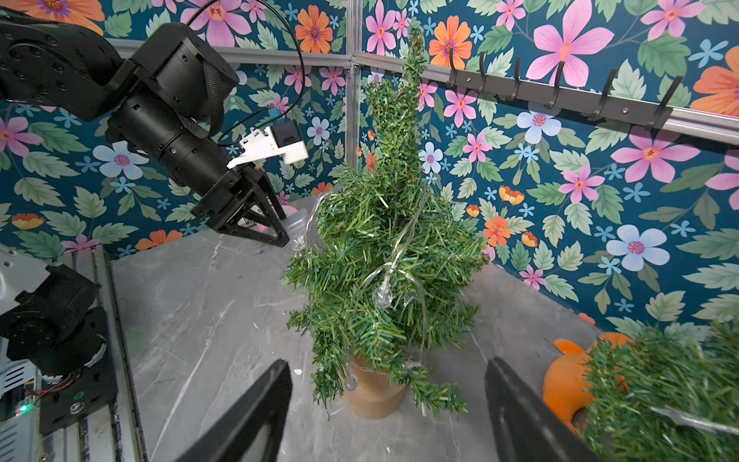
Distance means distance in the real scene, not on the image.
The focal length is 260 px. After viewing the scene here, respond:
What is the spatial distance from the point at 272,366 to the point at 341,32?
93.0 cm

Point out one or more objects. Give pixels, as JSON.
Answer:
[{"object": "string light", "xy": [380, 295]}]

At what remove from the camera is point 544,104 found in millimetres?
490

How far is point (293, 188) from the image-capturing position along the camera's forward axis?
0.923 m

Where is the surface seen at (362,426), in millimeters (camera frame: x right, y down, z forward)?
(-28, 279, 383)

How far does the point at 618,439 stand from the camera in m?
0.226

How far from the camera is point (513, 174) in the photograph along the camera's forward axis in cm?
61.6

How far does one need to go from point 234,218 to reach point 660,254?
700 mm

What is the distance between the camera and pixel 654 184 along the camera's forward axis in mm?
446

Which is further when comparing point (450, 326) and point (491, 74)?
point (491, 74)

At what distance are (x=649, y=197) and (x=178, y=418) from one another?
82.9 centimetres

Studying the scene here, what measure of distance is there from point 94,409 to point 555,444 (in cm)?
57.8

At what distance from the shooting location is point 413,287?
22.0 cm

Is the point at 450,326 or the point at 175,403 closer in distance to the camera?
the point at 450,326

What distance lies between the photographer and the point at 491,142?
24.80 inches

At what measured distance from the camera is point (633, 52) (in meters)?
0.406

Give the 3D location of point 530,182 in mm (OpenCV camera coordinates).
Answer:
(341, -90, 593)

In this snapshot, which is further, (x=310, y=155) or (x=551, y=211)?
(x=310, y=155)
